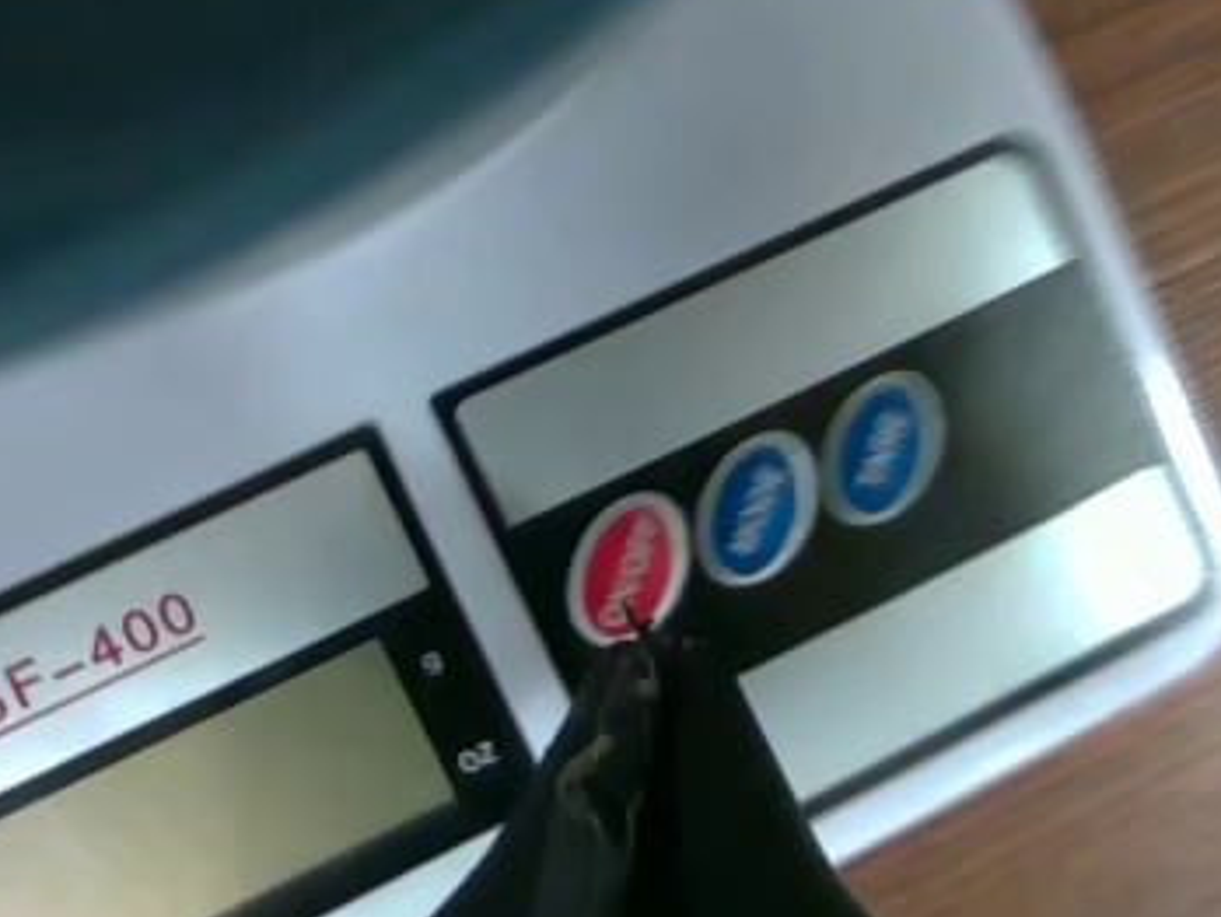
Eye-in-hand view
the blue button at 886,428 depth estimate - 12 cm
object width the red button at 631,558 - 1 cm
